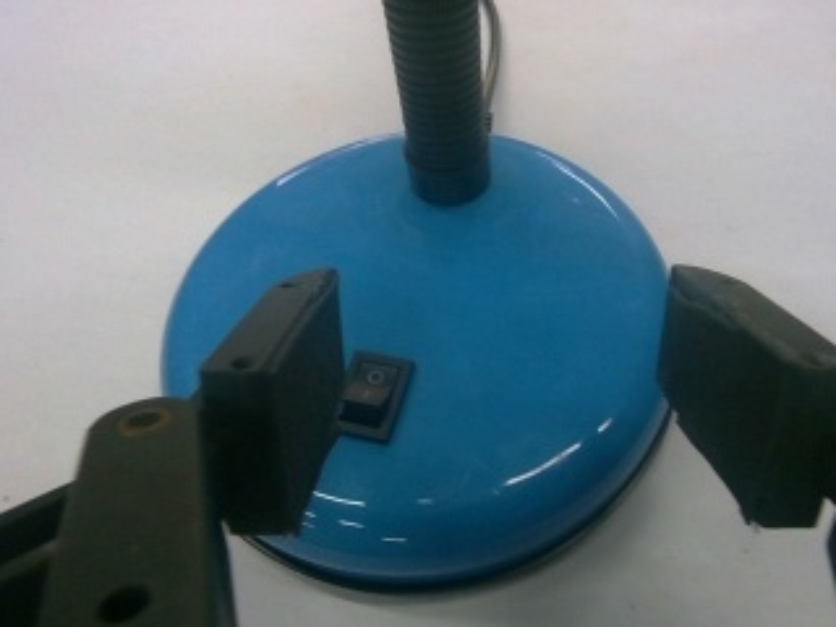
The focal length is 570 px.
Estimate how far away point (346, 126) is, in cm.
22.4
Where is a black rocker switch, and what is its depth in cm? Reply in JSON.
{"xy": [380, 372], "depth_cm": 13.2}
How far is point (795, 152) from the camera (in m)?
0.203
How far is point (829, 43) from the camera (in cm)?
24.0
